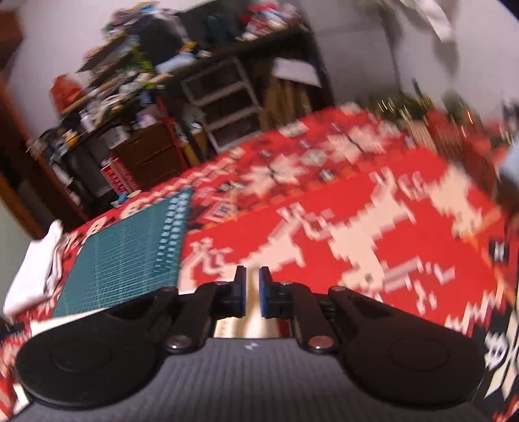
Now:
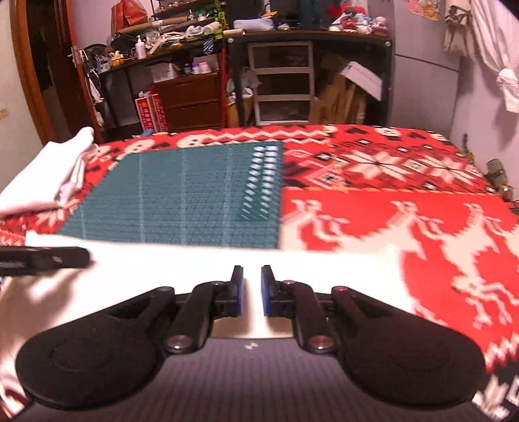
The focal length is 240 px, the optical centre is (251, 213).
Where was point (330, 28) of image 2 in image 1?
[247, 38]
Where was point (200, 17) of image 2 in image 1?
[128, 73]
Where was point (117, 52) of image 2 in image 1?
[69, 131]
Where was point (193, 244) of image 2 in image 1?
hidden
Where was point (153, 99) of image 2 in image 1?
[117, 163]
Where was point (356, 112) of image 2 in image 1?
[301, 104]
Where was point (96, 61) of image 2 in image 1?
[53, 147]
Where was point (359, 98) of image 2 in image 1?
[299, 89]
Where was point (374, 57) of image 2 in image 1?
[299, 45]
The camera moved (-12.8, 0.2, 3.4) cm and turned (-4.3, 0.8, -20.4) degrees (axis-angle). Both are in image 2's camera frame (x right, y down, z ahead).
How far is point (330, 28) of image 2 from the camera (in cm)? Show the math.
Match in image 1: (247, 38)
Lens distortion: too large to triangulate
Depth: about 102.2 cm
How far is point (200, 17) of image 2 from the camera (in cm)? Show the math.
Match in image 1: (128, 73)
Lens distortion: too large to triangulate
Depth: about 129.9 cm
